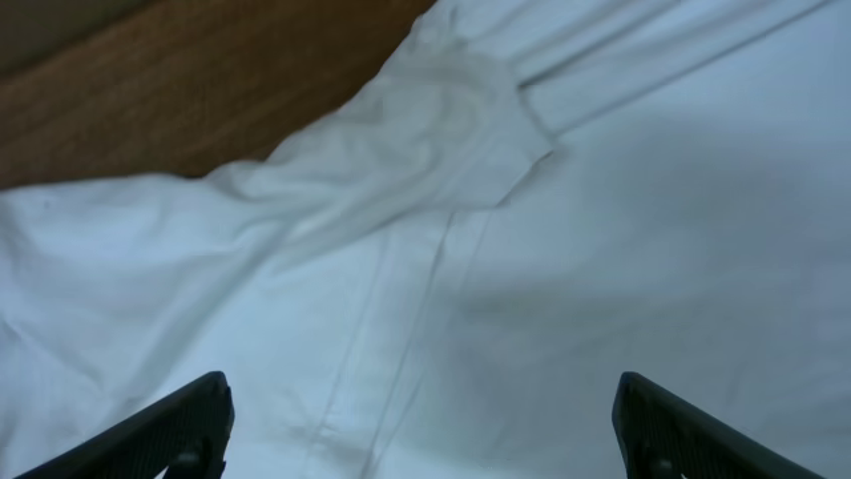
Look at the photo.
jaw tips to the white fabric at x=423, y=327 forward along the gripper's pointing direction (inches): 3.0
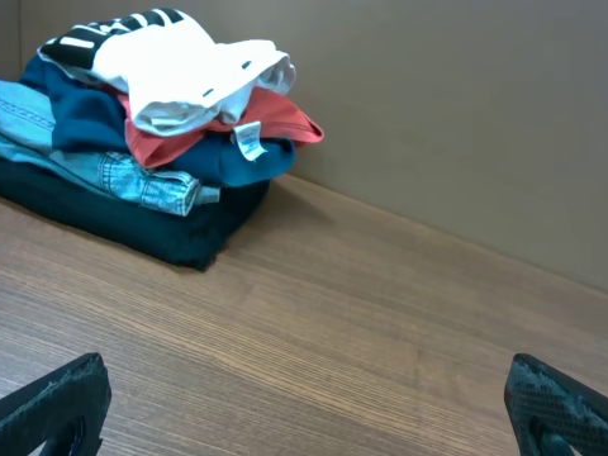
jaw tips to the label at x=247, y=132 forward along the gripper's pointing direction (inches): 13.4
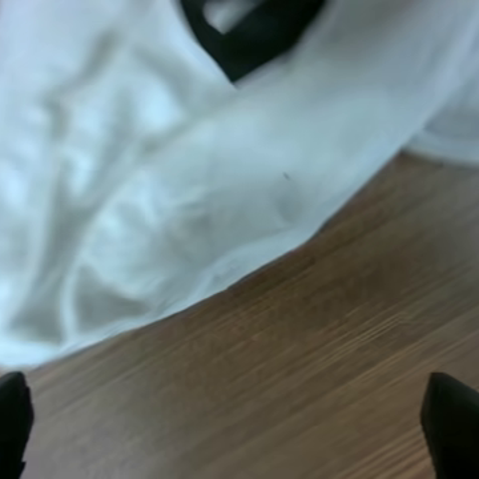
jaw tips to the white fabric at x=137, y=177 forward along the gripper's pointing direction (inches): 3.5
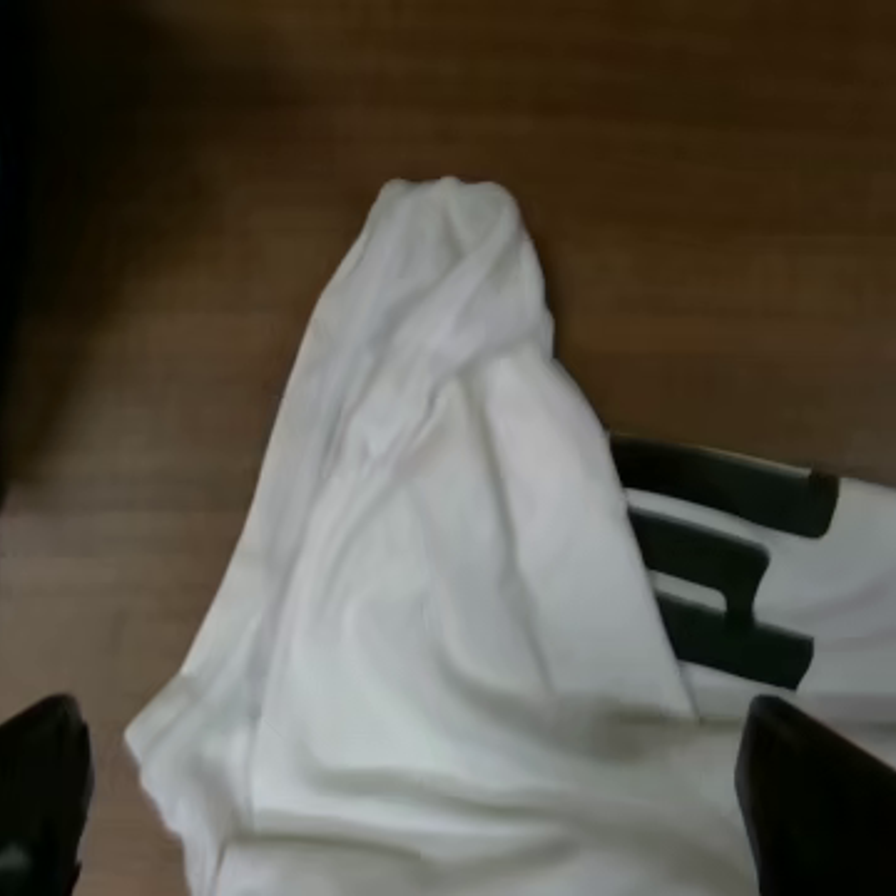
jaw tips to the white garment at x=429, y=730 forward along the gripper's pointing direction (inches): 5.1
